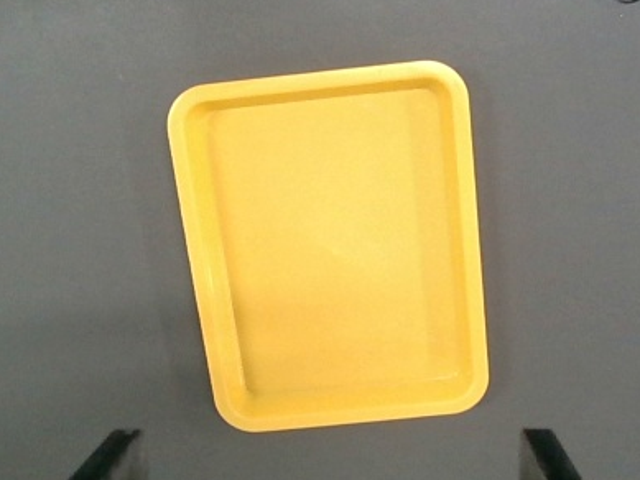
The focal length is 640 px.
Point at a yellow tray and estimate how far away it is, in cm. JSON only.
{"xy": [328, 183], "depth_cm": 59.5}
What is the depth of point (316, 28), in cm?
56.8
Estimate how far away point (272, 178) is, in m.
0.594
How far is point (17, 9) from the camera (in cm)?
56.9
